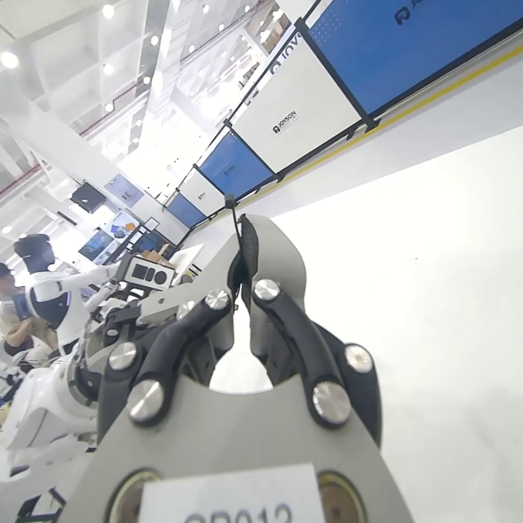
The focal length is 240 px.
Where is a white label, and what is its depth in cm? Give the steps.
Pixel: (279, 499)
Opposite edges: (142, 497), (319, 497)
Size in pixels = 319 - 142 = 177 px
Real size ≈ 3.3 cm
Depth = focal length · real size / size in pixels = 240 · 3.3 / 177 = 4.5 cm
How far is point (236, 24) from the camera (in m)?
4.98
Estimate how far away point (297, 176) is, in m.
2.46
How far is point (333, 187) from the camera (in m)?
1.83
